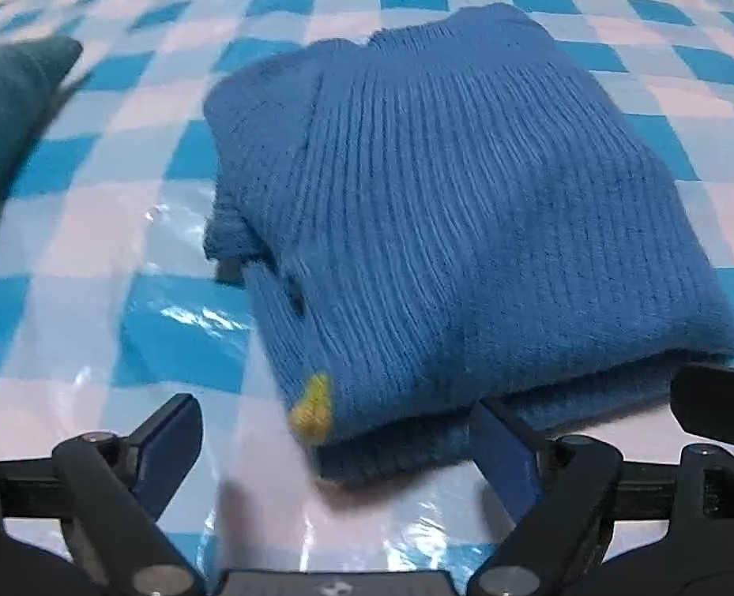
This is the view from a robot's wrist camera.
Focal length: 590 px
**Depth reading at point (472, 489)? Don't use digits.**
Nineteen centimetres

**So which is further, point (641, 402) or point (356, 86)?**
Point (356, 86)

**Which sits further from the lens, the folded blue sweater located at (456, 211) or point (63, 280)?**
Point (63, 280)

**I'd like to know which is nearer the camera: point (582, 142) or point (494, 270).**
Point (494, 270)

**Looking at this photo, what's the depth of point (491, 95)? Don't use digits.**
Twenty-three centimetres

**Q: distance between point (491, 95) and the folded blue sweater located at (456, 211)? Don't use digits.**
Seven centimetres

